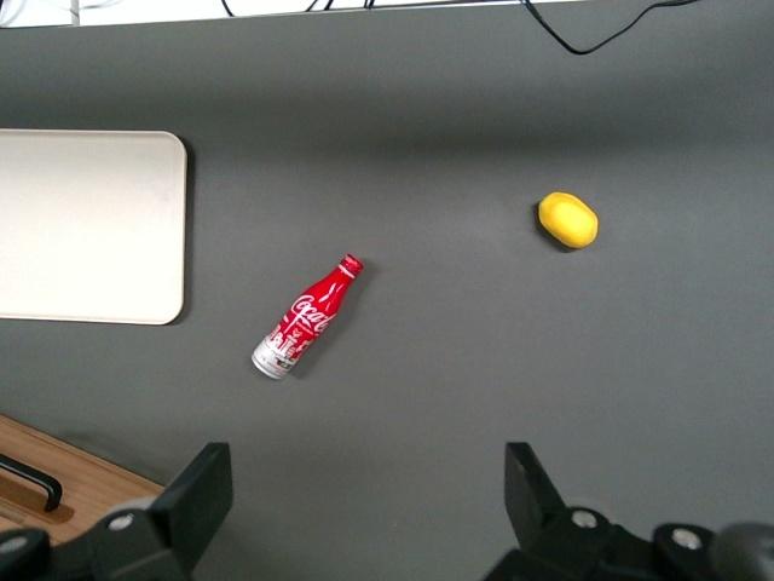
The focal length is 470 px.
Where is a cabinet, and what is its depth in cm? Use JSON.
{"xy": [84, 498], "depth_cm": 58.5}
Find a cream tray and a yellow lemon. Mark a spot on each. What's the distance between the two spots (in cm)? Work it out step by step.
Cream tray: pixel (91, 224), depth ≈ 66.3 cm
Yellow lemon: pixel (567, 222), depth ≈ 59.0 cm
Offset across the image ≈ 65.5 cm
Depth offset = 66.3 - 59.0 = 7.3 cm
Straight-line distance = sqrt(offset across the image^2 + depth offset^2) = sqrt(65.5^2 + 7.3^2) = 65.9 cm
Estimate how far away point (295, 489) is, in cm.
65.8
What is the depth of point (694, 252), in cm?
62.4
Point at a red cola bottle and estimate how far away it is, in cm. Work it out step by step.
Location: (306, 318)
Edge pixels: (261, 372), (357, 259)
Span in the image = sqrt((357 - 261)^2 + (372 - 259)^2) = 148 px
Real span ≈ 19.5 cm
Distance = focal length * real span / span in the image = 470 * 19.5 / 148 = 61.9 cm
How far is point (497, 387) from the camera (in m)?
0.64
